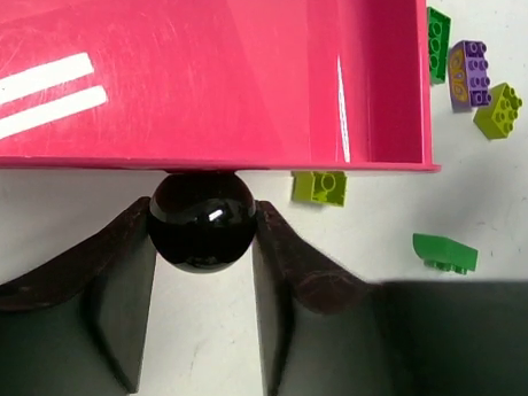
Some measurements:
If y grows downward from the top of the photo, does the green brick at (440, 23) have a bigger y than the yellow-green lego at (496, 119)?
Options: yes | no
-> no
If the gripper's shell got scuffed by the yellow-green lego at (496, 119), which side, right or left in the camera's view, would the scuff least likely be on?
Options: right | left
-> left
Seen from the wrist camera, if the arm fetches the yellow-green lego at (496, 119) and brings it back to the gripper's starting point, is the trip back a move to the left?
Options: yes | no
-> yes
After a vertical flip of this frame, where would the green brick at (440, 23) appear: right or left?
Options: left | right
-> right
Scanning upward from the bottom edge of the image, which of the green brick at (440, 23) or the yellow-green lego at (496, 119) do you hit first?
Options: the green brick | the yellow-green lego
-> the yellow-green lego
